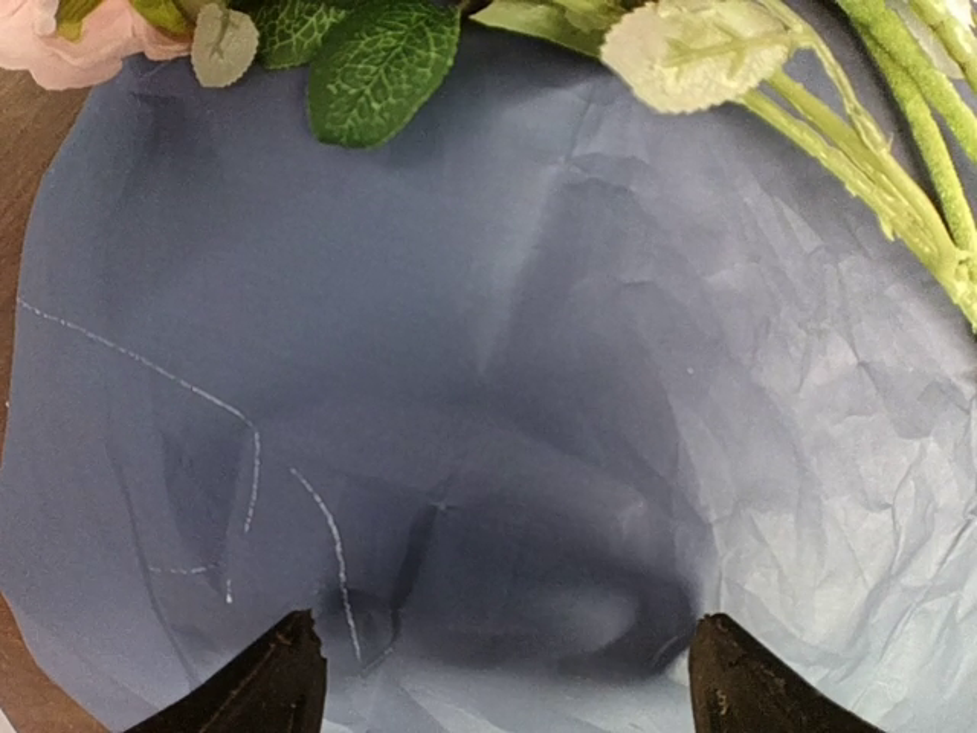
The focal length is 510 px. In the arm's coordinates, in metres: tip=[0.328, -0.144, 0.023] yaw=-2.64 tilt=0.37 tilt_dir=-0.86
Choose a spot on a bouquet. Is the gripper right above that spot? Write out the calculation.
Bouquet: pixel (377, 57)
Spot straight below the gripper: (510, 621)
Error right in the picture ≈ -0.026 m
Error up in the picture ≈ 0.116 m
Picture right, in the arm's axes = (cos(yaw), sin(yaw)) = (cos(-2.64), sin(-2.64)) = (-0.877, -0.481)
Picture up, in the arm's axes = (-sin(yaw), cos(yaw)) = (0.481, -0.877)
Move = error right × picture right + error up × picture up = -0.026 × (-0.877, -0.481) + 0.116 × (0.481, -0.877) = (0.079, -0.089) m
Target = tip + move = (0.328, -0.144) + (0.079, -0.089) = (0.407, -0.233) m
Distance to move = √(0.079² + (-0.089)²) = 0.119 m
Lined up (within 0.02 m)? 0.119 ≥ 0.02, so no
